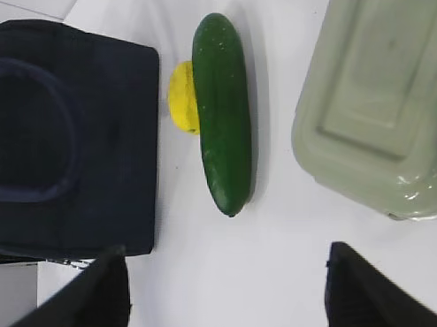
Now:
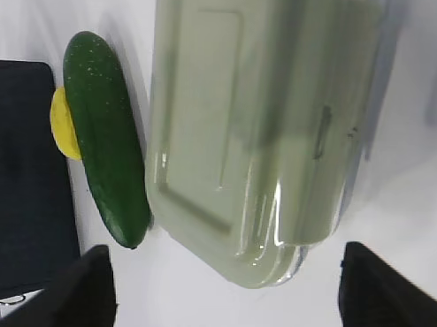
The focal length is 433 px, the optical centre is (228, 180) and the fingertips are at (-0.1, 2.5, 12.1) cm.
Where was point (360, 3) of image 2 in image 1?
out of view
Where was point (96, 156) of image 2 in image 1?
[215, 123]
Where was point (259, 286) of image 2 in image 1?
[427, 214]
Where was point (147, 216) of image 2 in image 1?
[247, 189]
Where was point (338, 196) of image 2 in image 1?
out of view
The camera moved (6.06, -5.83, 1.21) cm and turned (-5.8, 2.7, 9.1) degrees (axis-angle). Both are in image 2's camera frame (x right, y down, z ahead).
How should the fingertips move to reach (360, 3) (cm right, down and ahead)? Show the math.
Match in image 1: out of view, so can't triangulate
Estimated depth ~ 13.9 cm
Right of the camera = (x - centre x) * depth / focal length = (360 - 228) * 13.9 / 433 = 4.2 cm
Down from the camera = (y - centre y) * depth / focal length = (3 - 180) * 13.9 / 433 = -5.7 cm
From the fingertips = (right, down, depth) - fingertips = (4.2, -5.7, 13.9) - (-0.1, 2.5, 12.1) = (4.3, -8.2, 1.8) cm
Between the fingers? no
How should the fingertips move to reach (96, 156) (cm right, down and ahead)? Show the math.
Match in image 1: (215, 123)
Lens distortion: small
Without the rotation = (215, 123) rotated by (5.8, -2.7, -9.1) degrees = (182, 82)
Parallax in x = 182 - 96 = 86 px
Pixels from centre = 182 - 228 = -46 px
Depth = (focal length * move right - pixels from centre * move ahead) / parallax = (433 * 6.06 - (-46) * 1.21) / 86 = (2623.98 - (-55.66)) / 86 = 2679.64 / 86 = 31.2 cm
Right of the camera = (x - centre x) * depth / focal length = (96 - 228) * 31.2 / 433 = -9.5 cm
Down from the camera = (y - centre y) * depth / focal length = (156 - 180) * 31.2 / 433 = -1.7 cm
From the fingertips = (right, down, depth) - fingertips = (-9.5, -1.7, 31.2) - (-0.1, 2.5, 12.1) = (-9.4, -4.2, 19.1) cm
Between the fingers? no
